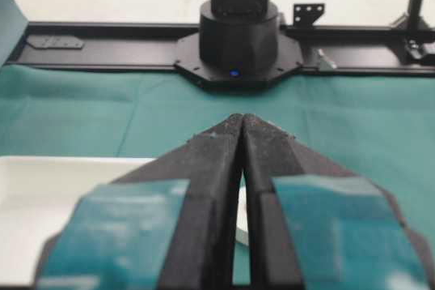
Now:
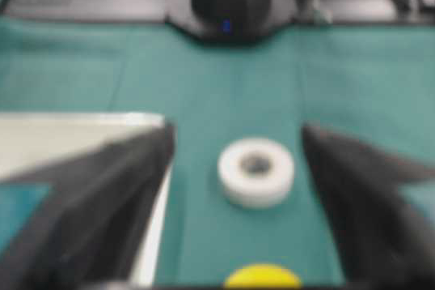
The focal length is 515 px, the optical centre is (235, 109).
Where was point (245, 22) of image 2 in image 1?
[252, 70]
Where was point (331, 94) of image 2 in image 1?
[337, 139]
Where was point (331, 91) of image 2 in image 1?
[336, 136]
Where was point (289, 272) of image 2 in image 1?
out of view
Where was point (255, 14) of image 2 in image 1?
[262, 62]
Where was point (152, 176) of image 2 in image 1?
moved
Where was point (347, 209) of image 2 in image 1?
on the gripper
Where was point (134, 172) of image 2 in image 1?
on the gripper
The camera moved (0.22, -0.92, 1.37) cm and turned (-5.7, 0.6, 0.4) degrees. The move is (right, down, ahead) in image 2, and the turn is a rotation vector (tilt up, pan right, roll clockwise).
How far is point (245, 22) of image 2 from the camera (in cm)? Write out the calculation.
Match in image 1: (252, 70)
Lens distortion: small
Corrected for the turn = (252, 70) rotated by (5.7, -0.6, -0.4) degrees = (246, 18)
Shift in y = 18 - 22 = -4 px, too small to triangulate
Estimated depth ≈ 76.2 cm
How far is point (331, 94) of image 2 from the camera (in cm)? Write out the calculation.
Match in image 1: (337, 139)
Lens distortion: small
Corrected for the turn = (337, 139) rotated by (5.7, -0.6, -0.4) degrees = (331, 87)
Shift in y = 87 - 94 = -7 px, too small to triangulate
Estimated depth ≈ 66.0 cm
